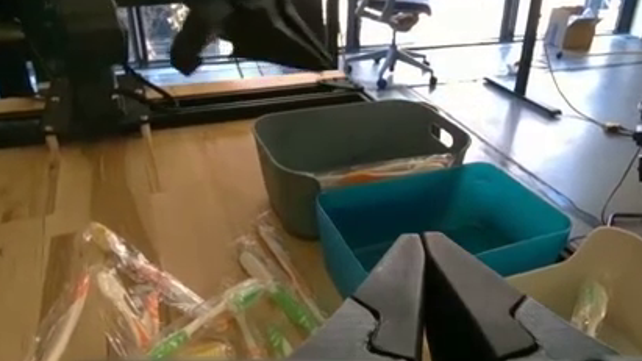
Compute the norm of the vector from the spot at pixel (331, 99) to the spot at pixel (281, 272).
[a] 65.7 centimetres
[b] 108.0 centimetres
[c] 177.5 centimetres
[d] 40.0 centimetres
d
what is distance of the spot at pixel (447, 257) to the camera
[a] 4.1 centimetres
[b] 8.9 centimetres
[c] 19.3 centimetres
b
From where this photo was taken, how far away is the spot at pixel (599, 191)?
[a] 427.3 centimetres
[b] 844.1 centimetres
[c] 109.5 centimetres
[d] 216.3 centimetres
d
